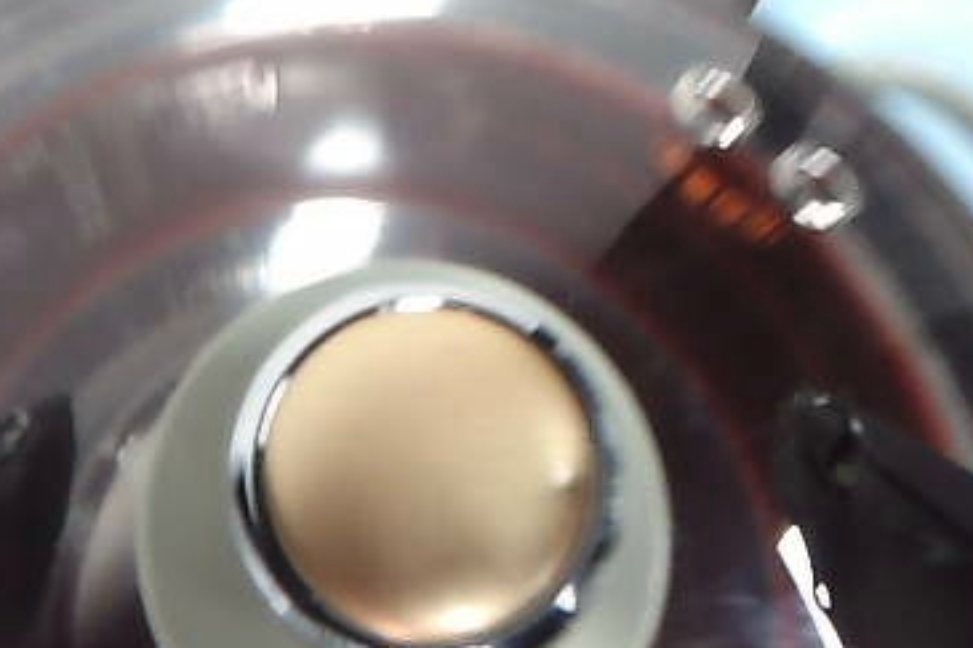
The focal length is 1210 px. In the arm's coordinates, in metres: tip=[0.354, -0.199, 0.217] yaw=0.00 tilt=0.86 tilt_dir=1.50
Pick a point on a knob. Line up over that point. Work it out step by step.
Knob: at (406, 537)
Going straight down, the gripper lands at: (423, 457)
Offset right in the image ≈ -0.002 m
Offset up in the image ≈ -0.009 m
Image right, in the arm's axes = (cos(yaw), sin(yaw)) = (cos(0.00), sin(0.00)) = (1.000, 0.000)
Image up, in the arm's axes = (-sin(yaw), cos(yaw)) = (0.000, 1.000)
Move = offset right * image right + offset up * image up = -0.002 * (1.000, 0.000) + (-0.009) * (0.000, 1.000) = (-0.002, -0.009) m
Goal = tip + move = (0.354, -0.199) + (-0.002, -0.009) = (0.352, -0.208) m
Distance to move = sqrt((-0.002)^2 + (-0.009)^2) = 0.009 m
Lined up before moving (within 0.02 m)? 0.009 < 0.02, so yes
